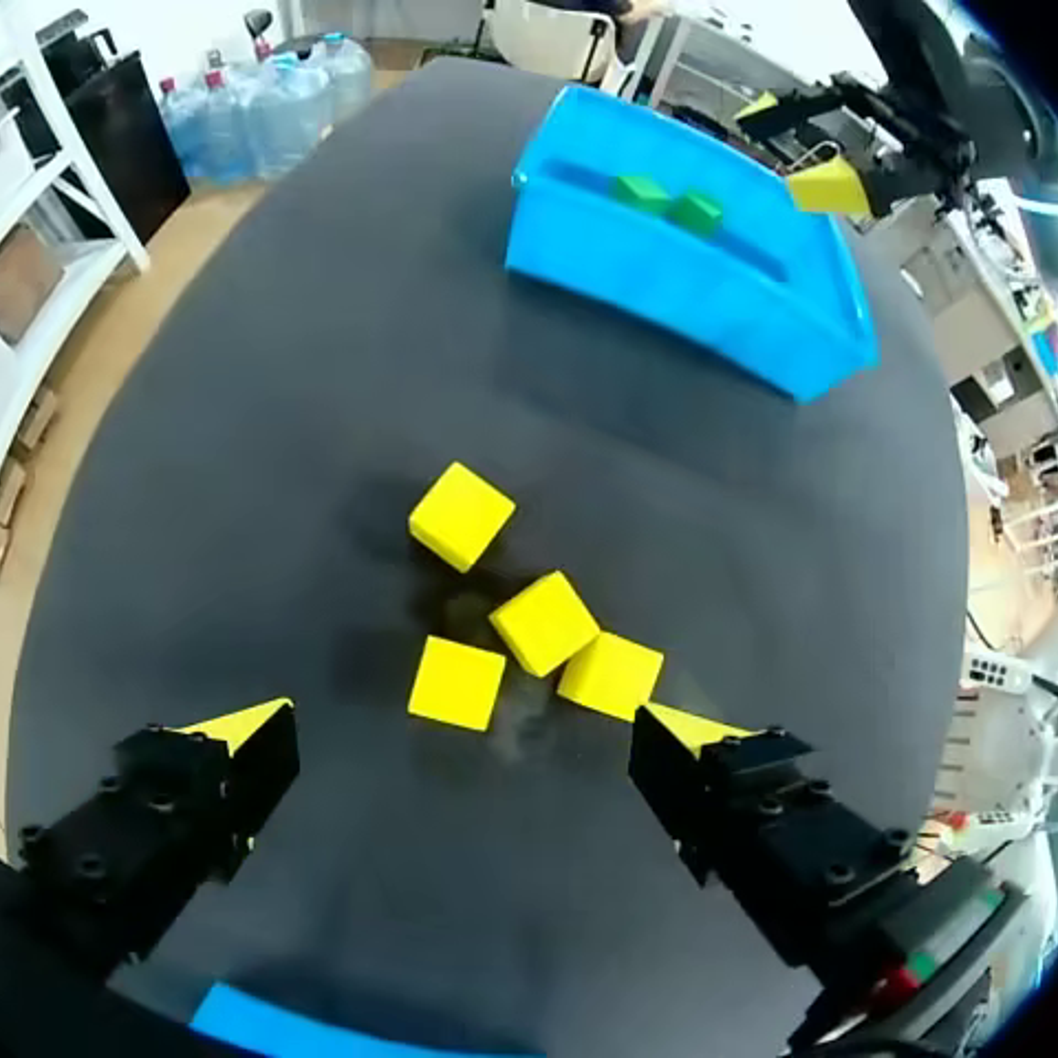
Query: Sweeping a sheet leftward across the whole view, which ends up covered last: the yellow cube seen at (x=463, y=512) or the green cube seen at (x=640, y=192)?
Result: the yellow cube
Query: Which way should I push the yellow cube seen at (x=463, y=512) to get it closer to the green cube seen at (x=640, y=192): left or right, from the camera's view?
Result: right
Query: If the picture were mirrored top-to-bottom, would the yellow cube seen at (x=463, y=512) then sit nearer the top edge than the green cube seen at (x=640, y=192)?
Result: yes
